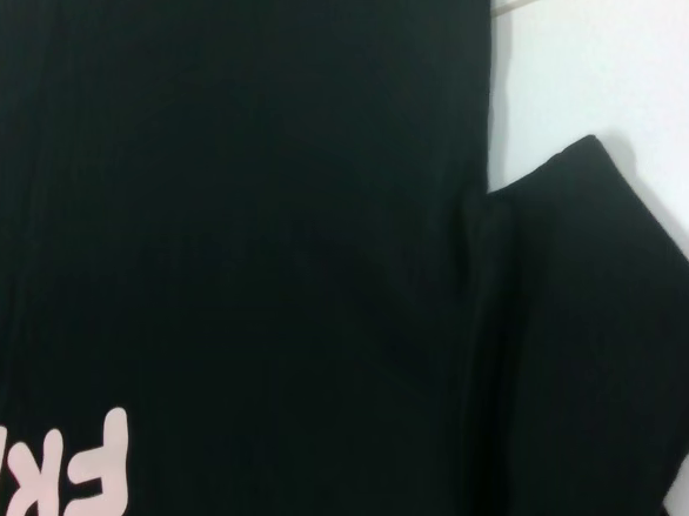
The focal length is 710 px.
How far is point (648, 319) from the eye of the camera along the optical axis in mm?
208

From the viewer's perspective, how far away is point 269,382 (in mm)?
273

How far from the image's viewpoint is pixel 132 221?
35.8cm

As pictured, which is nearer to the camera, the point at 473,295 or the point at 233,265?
the point at 473,295

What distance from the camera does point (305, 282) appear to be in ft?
0.934

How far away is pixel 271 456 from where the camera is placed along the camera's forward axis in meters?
0.259

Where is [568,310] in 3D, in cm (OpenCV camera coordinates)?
(7.0, 1.7, 22.2)

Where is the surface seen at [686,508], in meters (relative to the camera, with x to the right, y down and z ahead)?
(0.091, 0.067, 0.189)

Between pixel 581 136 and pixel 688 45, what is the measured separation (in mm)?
46

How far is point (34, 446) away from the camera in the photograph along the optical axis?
12.83 inches

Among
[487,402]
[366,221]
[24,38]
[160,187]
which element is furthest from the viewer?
[24,38]

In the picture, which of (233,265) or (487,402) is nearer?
(487,402)

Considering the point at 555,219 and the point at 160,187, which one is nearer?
the point at 555,219

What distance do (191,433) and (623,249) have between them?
0.574 ft

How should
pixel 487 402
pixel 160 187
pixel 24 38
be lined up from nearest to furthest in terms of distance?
pixel 487 402 < pixel 160 187 < pixel 24 38

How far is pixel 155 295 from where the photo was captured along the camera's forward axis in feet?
1.072

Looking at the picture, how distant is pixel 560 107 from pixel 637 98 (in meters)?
0.026

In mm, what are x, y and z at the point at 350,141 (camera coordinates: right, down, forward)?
(3, -50, 304)

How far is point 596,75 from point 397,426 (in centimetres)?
14.3

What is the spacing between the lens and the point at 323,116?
1.046 feet

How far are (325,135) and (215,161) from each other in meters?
0.062

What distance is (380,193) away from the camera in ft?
0.931

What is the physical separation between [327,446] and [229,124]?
0.173 m
